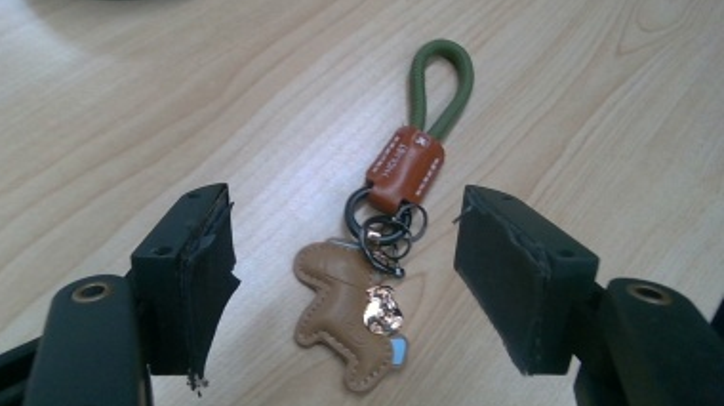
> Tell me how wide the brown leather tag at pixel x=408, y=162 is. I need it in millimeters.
Just about 24 mm.
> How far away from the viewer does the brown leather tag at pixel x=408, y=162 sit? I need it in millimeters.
I'd estimate 176 mm.
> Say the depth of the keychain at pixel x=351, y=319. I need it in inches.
It's 6.0 in away.
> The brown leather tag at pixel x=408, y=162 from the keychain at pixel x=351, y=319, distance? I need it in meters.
Close to 0.070 m.
